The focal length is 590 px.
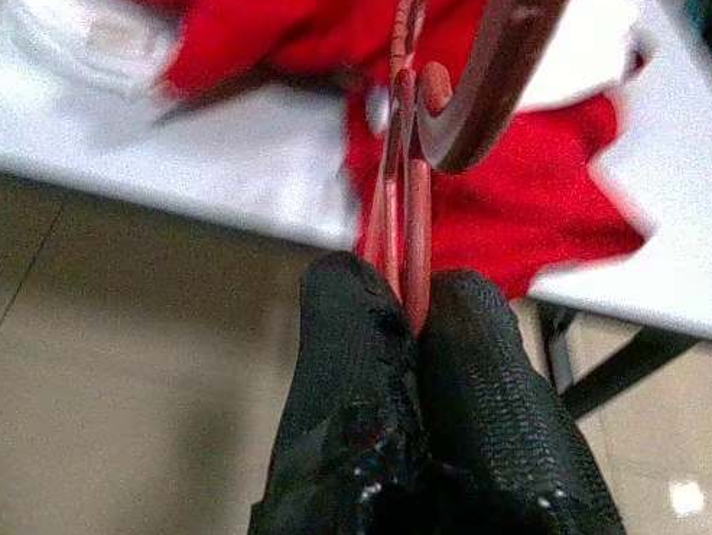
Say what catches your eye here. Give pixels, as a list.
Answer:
- thin red hanger (397,148)

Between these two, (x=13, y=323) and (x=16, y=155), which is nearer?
(x=16, y=155)

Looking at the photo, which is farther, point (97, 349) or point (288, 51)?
point (97, 349)

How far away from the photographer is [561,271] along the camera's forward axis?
0.300 meters

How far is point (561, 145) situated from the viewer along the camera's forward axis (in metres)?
0.341

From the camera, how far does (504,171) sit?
30.8 centimetres

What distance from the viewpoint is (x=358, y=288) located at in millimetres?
78

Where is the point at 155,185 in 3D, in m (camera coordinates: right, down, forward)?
(-0.088, -0.036, 0.253)

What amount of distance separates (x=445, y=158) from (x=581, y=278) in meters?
0.265

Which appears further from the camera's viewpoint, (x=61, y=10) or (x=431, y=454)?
(x=61, y=10)

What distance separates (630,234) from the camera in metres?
0.312

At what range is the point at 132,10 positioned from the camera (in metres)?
0.283

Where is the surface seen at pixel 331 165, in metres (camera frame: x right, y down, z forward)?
(-0.012, -0.051, 0.291)

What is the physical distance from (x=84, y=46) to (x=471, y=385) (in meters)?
0.279

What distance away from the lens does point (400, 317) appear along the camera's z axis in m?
0.074

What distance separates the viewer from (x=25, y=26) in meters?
0.278

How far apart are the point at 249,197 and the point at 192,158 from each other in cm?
3.3

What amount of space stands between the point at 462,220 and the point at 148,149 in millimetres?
152
